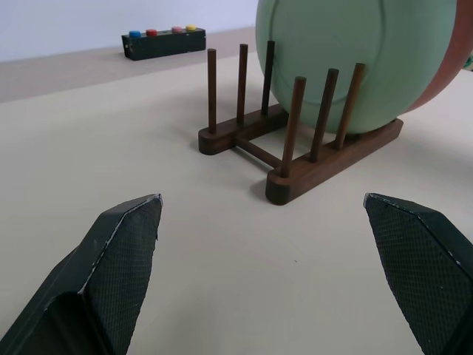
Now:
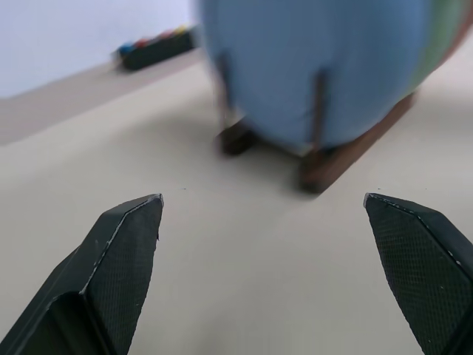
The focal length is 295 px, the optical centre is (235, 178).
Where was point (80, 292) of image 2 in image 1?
on the gripper
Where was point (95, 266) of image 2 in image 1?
on the gripper
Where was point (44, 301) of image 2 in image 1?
on the gripper
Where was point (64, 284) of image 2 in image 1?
on the gripper
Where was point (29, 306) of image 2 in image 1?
on the gripper
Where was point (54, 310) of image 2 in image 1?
on the gripper
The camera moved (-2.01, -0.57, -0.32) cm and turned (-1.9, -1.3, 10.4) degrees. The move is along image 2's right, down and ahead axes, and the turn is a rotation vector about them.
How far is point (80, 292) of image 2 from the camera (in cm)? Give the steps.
Match in image 1: it moves with the camera, so can't triangulate
Depth by eye ≈ 5.5 cm
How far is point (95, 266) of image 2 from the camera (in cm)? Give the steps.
Match in image 1: it moves with the camera, so can't triangulate
Depth by eye ≈ 5.9 cm
